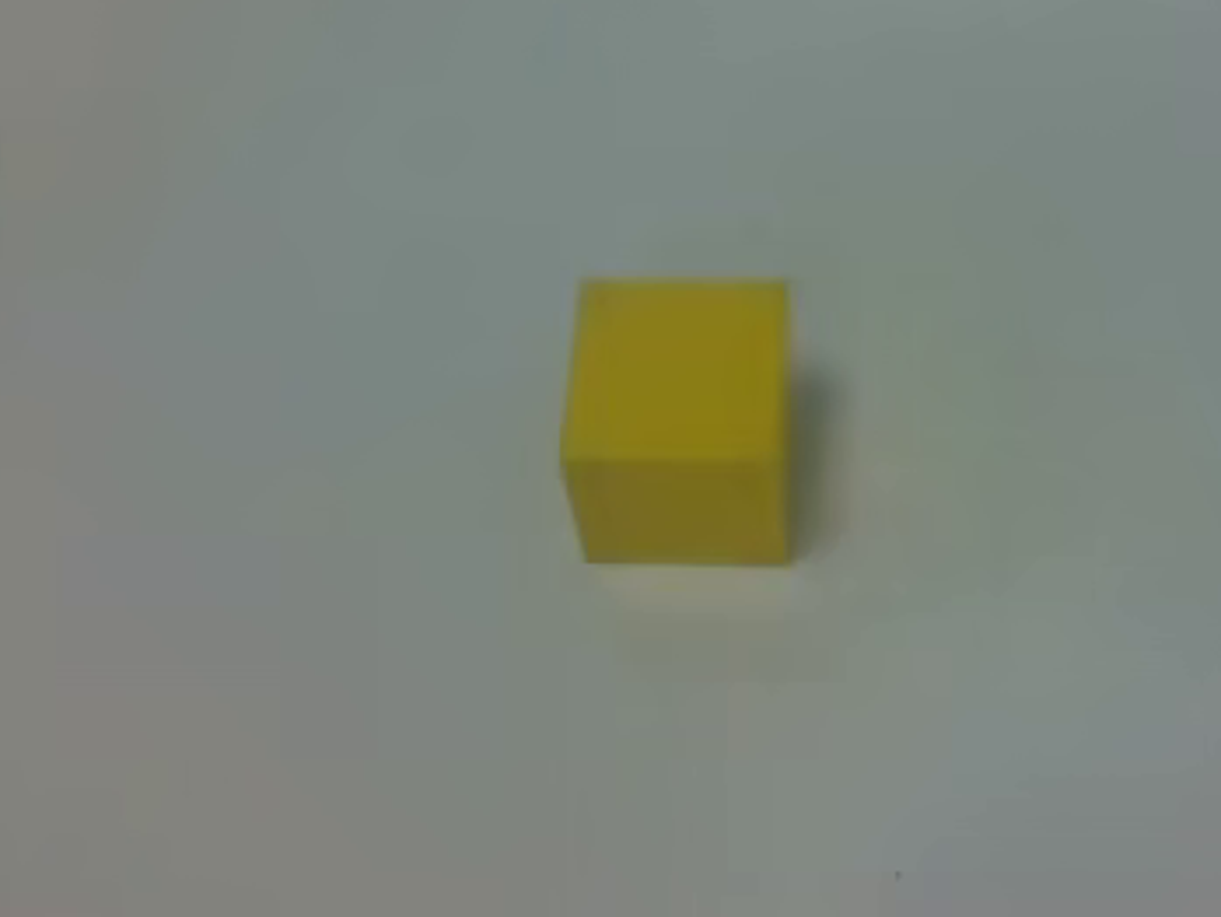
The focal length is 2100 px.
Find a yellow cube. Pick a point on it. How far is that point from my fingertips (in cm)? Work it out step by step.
Where the fingertips would meet: at (802, 810), depth: about 12.0 cm
Yellow cube: at (676, 404), depth: about 38.5 cm
Ahead = object depth - fingertip depth = 38.5 - 12.0 = 26.5 cm
Right of the fingertips: about -1.3 cm
Down from the fingertips: about -0.6 cm
Total distance = sqrt(ahead^2 + right^2 + down^2) = sqrt(26.5^2 + (-1.3)^2 + (-0.6)^2) = 26.5 cm
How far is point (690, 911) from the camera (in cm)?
36.2
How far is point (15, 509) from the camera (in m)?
0.428
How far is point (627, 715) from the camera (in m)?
0.386
